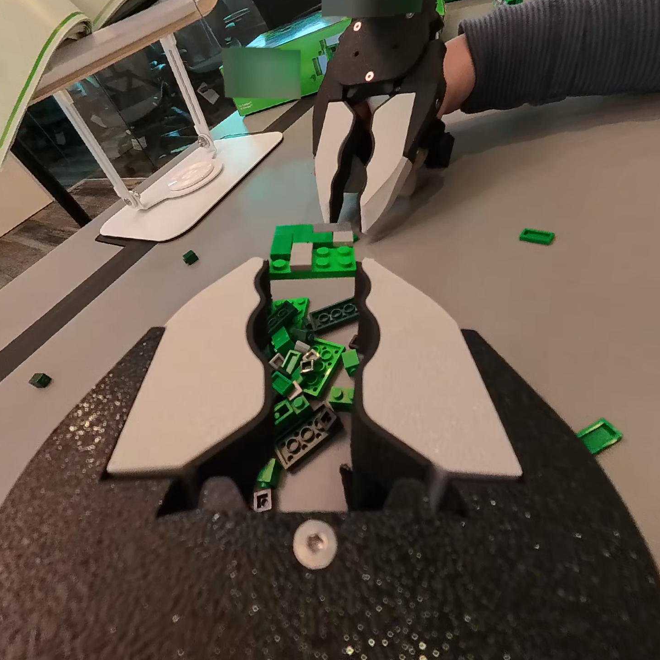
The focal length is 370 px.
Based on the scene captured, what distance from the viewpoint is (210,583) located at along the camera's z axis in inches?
1.94

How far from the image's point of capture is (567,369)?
0.17m

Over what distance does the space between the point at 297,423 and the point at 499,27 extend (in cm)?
29.8

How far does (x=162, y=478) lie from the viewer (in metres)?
0.06

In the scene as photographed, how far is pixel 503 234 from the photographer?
0.738 feet

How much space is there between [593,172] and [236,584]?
0.958 ft

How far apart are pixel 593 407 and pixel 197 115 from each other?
20.02 inches

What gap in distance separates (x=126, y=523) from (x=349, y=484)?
0.12m

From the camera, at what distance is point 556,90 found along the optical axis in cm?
26.3

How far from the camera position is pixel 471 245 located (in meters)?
0.23

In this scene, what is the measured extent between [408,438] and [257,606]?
0.04 m

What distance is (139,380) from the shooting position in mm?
78

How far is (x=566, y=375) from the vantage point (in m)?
0.16

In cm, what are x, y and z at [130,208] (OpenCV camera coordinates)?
(-25.5, -15.8, 43.9)

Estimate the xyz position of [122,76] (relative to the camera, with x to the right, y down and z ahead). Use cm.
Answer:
(-162.5, -199.9, 257.0)

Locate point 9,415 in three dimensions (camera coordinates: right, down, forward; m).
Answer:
(-0.229, 0.058, 0.259)

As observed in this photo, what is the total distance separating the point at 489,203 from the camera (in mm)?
247
